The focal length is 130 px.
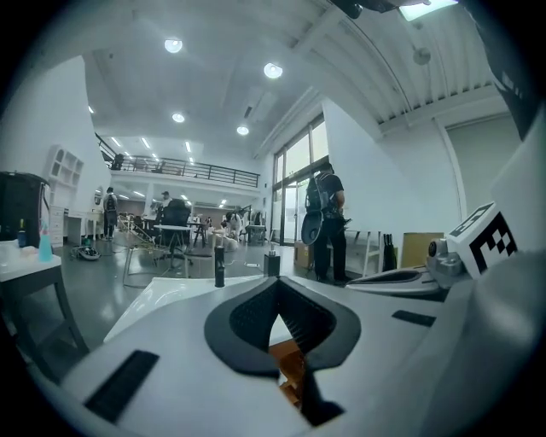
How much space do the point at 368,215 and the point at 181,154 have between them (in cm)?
732.7

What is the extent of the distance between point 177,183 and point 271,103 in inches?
196.87

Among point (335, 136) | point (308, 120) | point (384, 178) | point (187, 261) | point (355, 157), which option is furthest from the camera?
point (308, 120)

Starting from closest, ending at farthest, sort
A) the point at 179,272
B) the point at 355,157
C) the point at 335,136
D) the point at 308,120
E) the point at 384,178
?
1. the point at 179,272
2. the point at 384,178
3. the point at 355,157
4. the point at 335,136
5. the point at 308,120

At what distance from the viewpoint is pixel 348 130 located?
237.4cm

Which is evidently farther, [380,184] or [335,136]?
[335,136]

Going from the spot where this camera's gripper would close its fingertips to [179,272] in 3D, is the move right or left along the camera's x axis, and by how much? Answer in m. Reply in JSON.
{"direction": "left", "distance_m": 1.366}

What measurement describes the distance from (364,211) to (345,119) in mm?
2207

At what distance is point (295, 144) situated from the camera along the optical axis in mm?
4803

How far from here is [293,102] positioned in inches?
146.45

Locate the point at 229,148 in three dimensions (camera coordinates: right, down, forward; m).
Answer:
(-2.282, -3.410, 5.932)

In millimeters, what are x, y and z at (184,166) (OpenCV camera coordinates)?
(-4195, -2327, 5071)

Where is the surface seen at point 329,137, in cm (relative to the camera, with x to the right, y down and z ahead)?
(140.6, -200.4, 286.5)

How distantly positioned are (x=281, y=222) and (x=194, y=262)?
3606 millimetres

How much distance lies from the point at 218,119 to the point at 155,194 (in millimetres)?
4440

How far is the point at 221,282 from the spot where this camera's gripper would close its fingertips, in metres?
0.520

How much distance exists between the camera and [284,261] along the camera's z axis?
2.746 m

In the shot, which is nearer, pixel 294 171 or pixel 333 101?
pixel 333 101

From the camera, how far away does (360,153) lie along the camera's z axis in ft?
7.142

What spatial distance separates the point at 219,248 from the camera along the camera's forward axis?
51.2 centimetres

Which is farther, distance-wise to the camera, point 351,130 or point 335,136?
point 335,136

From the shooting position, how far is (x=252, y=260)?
265.6 cm

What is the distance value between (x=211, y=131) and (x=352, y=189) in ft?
20.974

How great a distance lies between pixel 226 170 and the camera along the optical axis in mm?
5941

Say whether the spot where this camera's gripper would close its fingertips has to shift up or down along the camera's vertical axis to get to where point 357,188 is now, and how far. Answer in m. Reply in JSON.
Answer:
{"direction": "up", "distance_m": 0.597}

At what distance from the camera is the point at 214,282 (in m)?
0.518

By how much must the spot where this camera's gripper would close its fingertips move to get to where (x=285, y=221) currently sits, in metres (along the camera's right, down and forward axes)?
(0.405, 0.166, 4.902)
